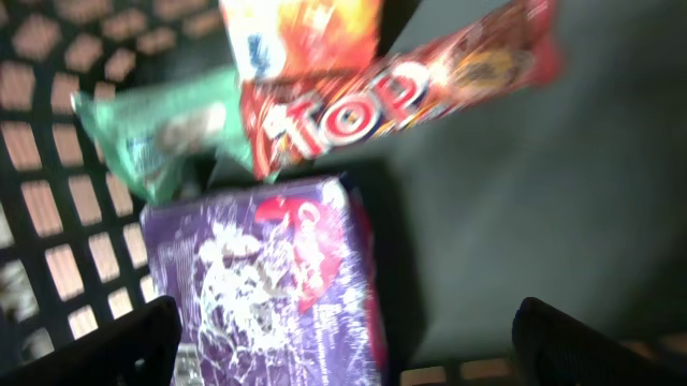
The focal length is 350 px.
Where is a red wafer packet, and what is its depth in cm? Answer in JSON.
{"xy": [308, 116], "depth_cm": 17.9}
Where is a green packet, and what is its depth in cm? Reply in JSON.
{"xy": [173, 121], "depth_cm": 19.5}
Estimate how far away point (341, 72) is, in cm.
18.4
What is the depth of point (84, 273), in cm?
19.3
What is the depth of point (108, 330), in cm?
7.1
